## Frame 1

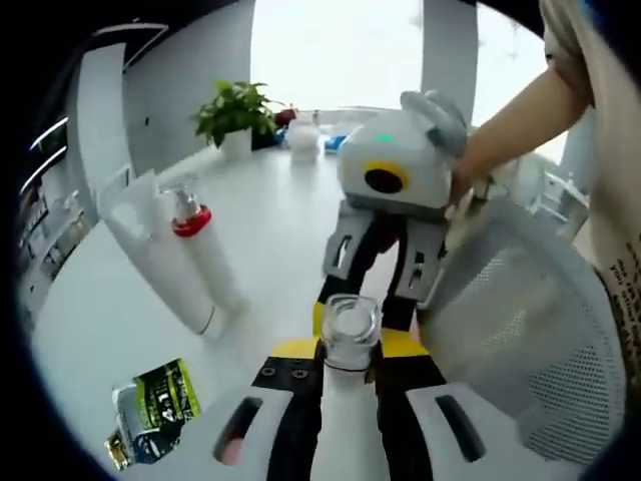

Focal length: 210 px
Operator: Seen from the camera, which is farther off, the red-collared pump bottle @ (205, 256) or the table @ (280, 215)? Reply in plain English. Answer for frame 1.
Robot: Between the red-collared pump bottle @ (205, 256) and the table @ (280, 215), the one lying at greater depth is the table.
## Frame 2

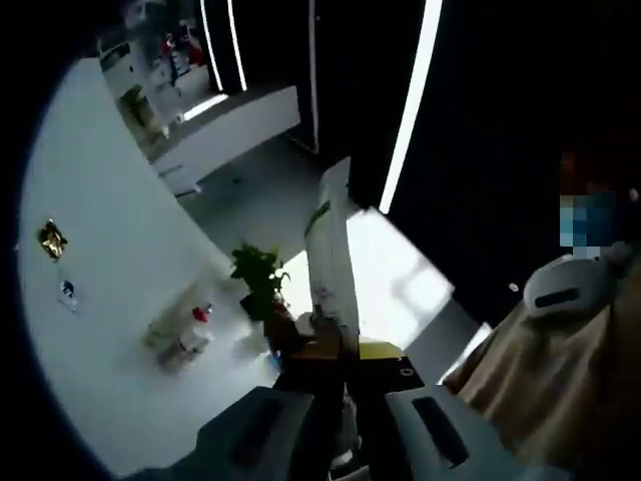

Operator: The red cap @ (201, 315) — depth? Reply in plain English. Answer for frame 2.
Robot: The distance from the camera to the red cap @ (201, 315) is 31.2 centimetres.
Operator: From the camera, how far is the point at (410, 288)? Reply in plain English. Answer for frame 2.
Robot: The point at (410, 288) appears at a camera distance of 258.1 centimetres.
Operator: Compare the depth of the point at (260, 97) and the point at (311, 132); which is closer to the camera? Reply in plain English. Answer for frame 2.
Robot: Comparing the point at (260, 97) with the point at (311, 132), the nearer to the camera is the point at (260, 97).
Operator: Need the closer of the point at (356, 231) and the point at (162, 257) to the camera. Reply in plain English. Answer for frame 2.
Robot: Of the point at (356, 231) and the point at (162, 257), the shallower in depth is the point at (162, 257).
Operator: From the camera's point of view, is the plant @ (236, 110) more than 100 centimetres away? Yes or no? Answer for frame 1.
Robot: No
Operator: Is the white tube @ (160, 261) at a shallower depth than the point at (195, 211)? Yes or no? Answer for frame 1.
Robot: Yes
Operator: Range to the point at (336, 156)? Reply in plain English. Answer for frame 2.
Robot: Relative to the camera, the point at (336, 156) sits at a depth of 328.8 centimetres.
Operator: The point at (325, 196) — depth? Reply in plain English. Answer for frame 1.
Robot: Relative to the camera, the point at (325, 196) sits at a depth of 47.3 centimetres.
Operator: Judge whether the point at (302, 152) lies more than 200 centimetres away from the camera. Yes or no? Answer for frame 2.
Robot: Yes
